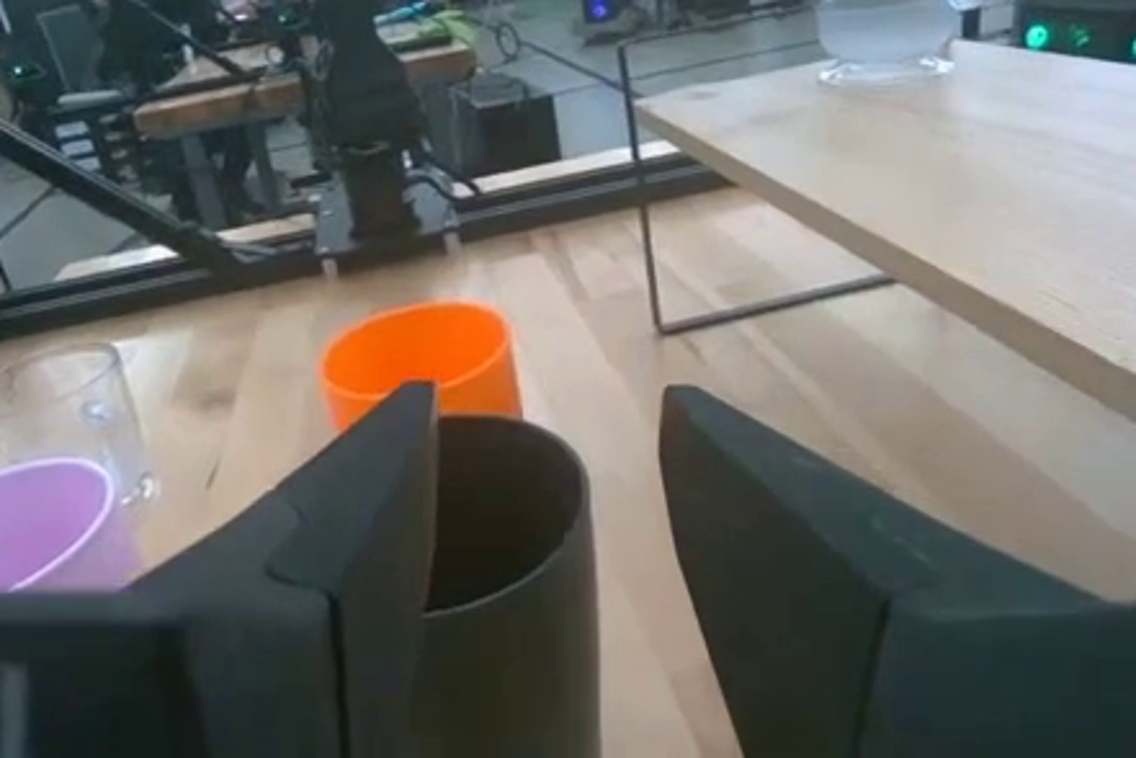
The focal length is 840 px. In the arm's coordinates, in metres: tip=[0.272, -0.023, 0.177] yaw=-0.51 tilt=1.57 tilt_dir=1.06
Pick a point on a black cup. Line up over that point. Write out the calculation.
Black cup: pixel (508, 694)
Spot straight below the gripper: below the image
Offset right in the image ≈ -0.020 m
Offset up in the image ≈ 0.042 m
Image right, in the arm's axes = (cos(yaw), sin(yaw)) = (cos(-0.51), sin(-0.51)) = (0.873, -0.488)
Image up, in the arm's axes = (-sin(yaw), cos(yaw)) = (0.488, 0.873)
Move = offset right * image right + offset up * image up = -0.020 * (0.873, -0.488) + 0.042 * (0.488, 0.873) = (0.003, 0.046) m
New position = tip + move = (0.272, -0.023) + (0.003, 0.046) = (0.275, 0.023) m
Distance to move = sqrt(0.003^2 + 0.046^2) = 0.046 m
Lined up before moving (within 0.02 m)? 0.046 >= 0.02, so no
